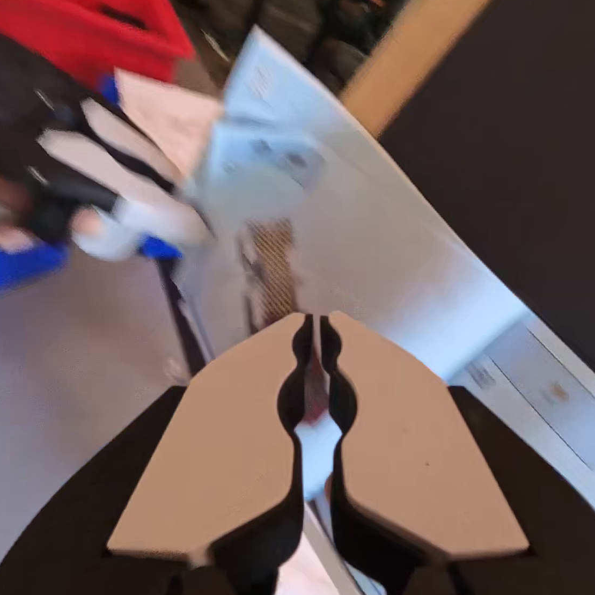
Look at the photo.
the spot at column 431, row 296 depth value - 16.7 cm
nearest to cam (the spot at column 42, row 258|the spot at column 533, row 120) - the spot at column 533, row 120
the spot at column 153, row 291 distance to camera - 47.5 cm
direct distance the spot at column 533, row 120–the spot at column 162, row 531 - 17.7 cm
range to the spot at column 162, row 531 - 6.3 cm
